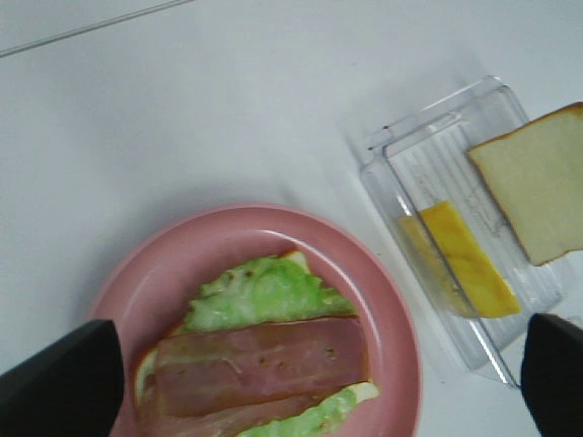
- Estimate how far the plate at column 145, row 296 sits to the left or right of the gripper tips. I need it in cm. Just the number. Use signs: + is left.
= +10.3
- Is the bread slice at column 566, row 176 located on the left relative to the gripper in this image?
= No.
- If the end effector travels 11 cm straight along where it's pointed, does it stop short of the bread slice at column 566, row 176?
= Yes.
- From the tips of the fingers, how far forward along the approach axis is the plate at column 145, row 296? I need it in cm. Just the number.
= 16.4
